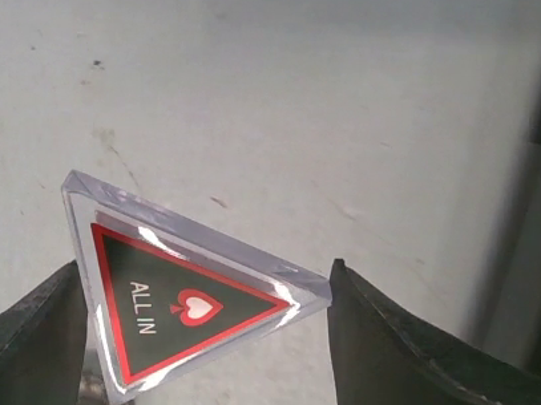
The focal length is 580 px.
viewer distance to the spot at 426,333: 10.1 cm
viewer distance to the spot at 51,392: 10.4 cm
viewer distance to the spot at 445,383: 7.9 cm
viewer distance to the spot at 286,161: 24.1 cm
